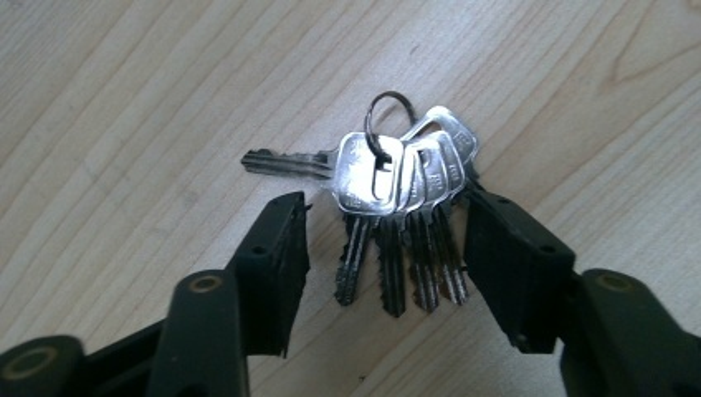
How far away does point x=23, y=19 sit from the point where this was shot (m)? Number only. 0.124
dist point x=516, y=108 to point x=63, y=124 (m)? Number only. 0.150
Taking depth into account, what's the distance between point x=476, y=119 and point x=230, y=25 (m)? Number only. 0.084
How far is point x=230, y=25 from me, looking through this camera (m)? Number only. 0.116
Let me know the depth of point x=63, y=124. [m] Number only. 0.123
